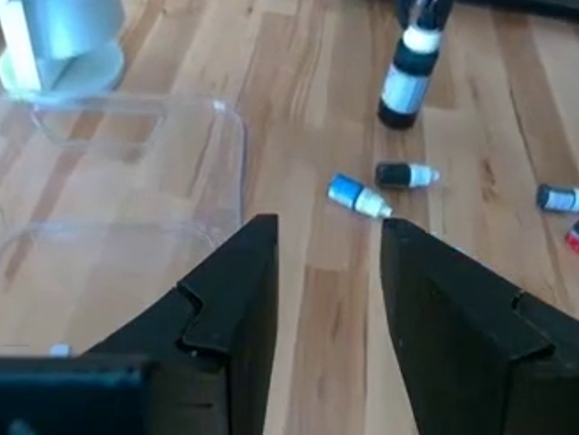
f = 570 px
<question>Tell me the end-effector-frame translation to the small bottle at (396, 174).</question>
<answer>right: 2.8 in, down: 4.5 in, forward: 12.2 in</answer>
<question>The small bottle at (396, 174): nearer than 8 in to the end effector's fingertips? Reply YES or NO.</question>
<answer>NO</answer>
